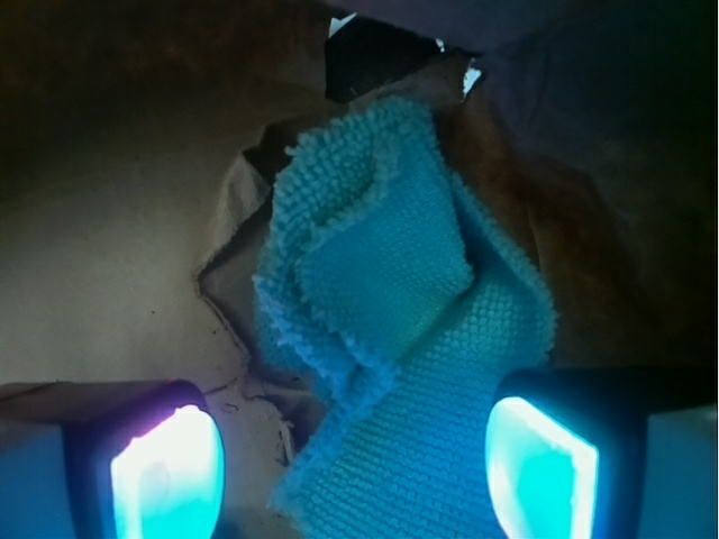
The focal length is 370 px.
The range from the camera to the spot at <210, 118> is 9.8 centimetres.
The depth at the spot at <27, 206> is 8.7 centimetres.
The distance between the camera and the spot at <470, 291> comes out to 8.0 centimetres.
